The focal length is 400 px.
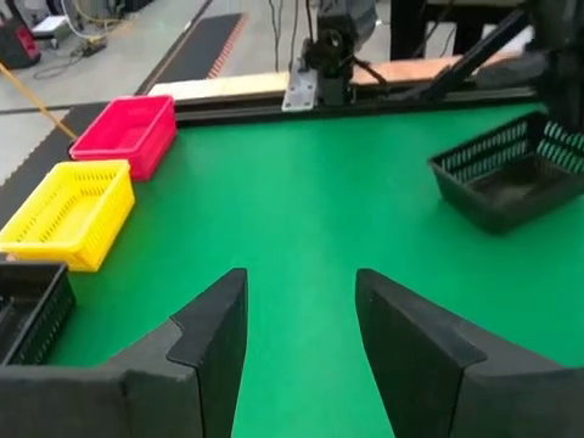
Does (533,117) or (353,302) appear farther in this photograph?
(533,117)

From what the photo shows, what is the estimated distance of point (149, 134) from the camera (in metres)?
0.560

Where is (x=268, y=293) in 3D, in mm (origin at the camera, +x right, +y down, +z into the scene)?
(-25, 78, 409)

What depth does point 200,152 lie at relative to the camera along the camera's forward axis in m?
0.612

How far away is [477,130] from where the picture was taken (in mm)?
557

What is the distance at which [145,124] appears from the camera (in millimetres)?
658

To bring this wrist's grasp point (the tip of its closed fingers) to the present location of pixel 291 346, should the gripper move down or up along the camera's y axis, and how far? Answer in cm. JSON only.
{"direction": "down", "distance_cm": 9.8}

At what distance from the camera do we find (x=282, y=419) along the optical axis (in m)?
0.320

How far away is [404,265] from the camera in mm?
413

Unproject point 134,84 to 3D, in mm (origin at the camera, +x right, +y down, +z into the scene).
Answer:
(-1137, -969, 2767)

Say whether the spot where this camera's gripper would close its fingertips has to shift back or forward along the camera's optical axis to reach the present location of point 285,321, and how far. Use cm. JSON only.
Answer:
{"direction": "forward", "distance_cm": 27.4}

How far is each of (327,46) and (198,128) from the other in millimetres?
248

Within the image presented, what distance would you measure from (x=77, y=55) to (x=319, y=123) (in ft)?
11.938

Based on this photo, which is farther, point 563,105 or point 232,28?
point 232,28

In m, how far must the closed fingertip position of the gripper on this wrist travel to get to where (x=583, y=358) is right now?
0.329

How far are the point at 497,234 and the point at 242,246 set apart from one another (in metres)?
0.276

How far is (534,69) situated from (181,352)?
0.449 metres

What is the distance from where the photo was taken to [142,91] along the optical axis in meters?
2.646

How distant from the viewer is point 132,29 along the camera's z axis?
11.987ft

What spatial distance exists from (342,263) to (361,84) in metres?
0.350

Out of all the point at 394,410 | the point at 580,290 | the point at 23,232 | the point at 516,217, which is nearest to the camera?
the point at 394,410

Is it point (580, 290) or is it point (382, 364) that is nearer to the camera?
point (382, 364)

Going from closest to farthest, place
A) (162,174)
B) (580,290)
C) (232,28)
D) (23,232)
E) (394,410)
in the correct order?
(394,410)
(580,290)
(23,232)
(162,174)
(232,28)

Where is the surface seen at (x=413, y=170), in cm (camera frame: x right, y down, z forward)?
(15.4, -6.1, 51.6)

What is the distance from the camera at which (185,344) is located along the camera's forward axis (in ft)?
0.212

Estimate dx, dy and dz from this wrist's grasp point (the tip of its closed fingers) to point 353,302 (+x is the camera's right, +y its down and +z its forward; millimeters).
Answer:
(57, 61, 280)

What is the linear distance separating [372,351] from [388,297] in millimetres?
16
